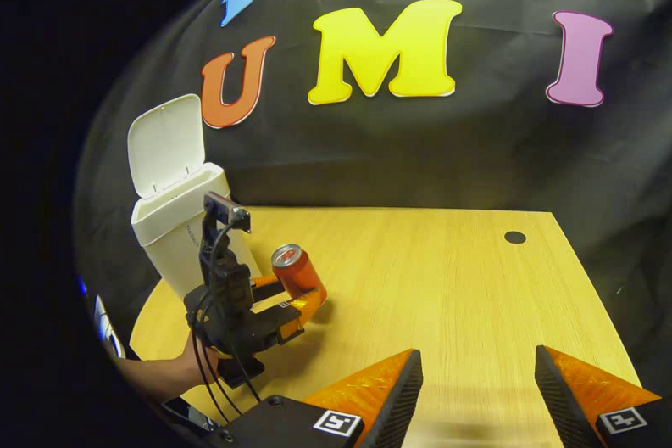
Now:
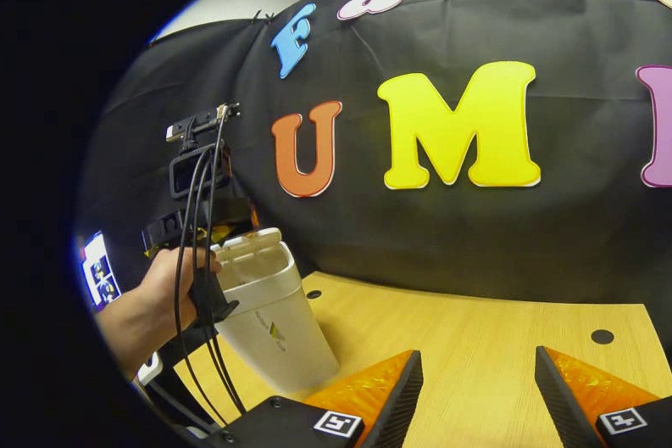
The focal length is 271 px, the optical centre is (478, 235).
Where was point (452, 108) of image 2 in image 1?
[381, 33]
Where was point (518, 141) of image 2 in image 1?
[437, 59]
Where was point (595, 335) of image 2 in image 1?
[508, 236]
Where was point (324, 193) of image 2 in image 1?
[246, 120]
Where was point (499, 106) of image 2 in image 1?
[424, 32]
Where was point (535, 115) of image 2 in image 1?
[455, 40]
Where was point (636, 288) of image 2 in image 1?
[543, 194]
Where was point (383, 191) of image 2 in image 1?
[305, 108]
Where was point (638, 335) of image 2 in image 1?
[548, 235]
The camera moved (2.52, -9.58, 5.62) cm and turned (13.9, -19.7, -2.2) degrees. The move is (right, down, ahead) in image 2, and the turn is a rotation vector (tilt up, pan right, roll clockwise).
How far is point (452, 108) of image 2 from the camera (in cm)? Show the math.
In image 1: (381, 33)
Lens distortion: too large to triangulate
Depth ≈ 50.7 cm
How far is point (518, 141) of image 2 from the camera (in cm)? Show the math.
In image 1: (437, 59)
Lens distortion: too large to triangulate
Depth ≈ 49.8 cm
